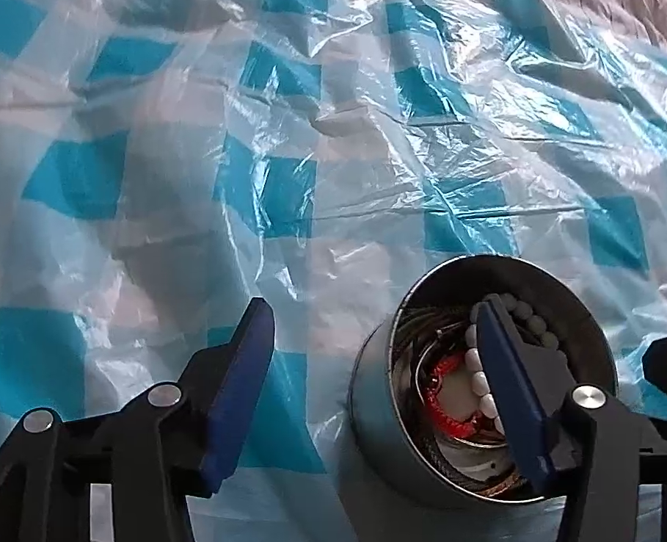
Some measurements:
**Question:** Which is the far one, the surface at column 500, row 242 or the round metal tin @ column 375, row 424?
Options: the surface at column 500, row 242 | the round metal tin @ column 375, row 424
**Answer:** the surface at column 500, row 242

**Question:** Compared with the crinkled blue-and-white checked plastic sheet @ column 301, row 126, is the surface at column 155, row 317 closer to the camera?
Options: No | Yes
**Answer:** Yes

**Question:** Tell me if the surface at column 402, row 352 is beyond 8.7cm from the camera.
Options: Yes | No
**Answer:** Yes

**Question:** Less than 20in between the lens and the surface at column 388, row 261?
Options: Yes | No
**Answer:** Yes

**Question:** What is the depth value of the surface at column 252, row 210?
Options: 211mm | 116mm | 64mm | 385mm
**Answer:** 211mm

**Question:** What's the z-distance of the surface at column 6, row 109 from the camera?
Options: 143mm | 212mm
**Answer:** 212mm

